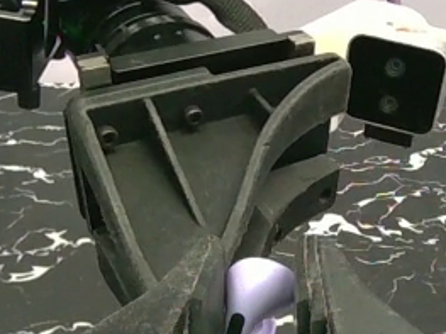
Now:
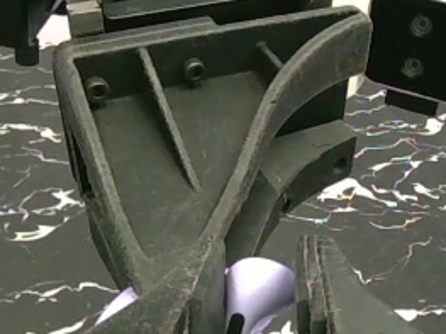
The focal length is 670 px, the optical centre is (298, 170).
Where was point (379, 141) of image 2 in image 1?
[363, 177]
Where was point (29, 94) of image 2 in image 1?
[22, 135]
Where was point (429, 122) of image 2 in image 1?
[413, 158]
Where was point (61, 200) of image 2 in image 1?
[55, 241]
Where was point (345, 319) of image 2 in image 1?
on the gripper
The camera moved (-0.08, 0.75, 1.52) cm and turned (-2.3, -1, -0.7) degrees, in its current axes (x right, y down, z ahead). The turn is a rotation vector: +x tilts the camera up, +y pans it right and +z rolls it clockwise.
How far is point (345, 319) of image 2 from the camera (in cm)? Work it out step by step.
In image 1: it moves with the camera, so can't triangulate
Depth by eye ≈ 9.2 cm
